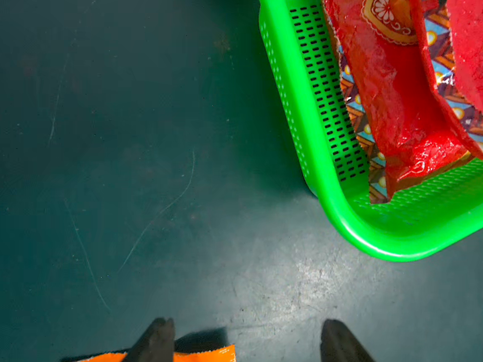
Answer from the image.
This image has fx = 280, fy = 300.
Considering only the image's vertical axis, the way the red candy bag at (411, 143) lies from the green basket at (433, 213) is up.
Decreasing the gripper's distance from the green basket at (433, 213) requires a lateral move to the right.
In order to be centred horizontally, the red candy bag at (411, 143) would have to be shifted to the left.
